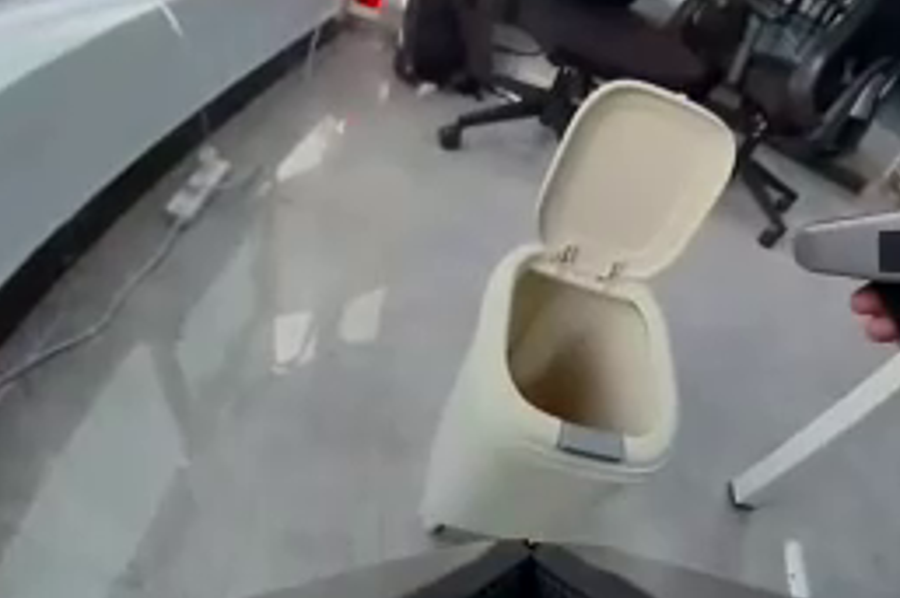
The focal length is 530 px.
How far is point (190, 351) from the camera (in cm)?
78.4
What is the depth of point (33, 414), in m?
0.611
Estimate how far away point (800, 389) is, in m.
1.260
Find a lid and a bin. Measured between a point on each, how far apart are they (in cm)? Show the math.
Lid: pixel (642, 166), depth: about 57.1 cm
Bin: pixel (565, 389), depth: about 77.8 cm
Difference in the image plane: about 29.6 cm
Depth difference = 77.8 - 57.1 = 20.7 cm
Straight-line distance = sqrt(difference in the image plane^2 + depth difference^2) = sqrt(29.6^2 + 20.7^2) = 36.1 cm
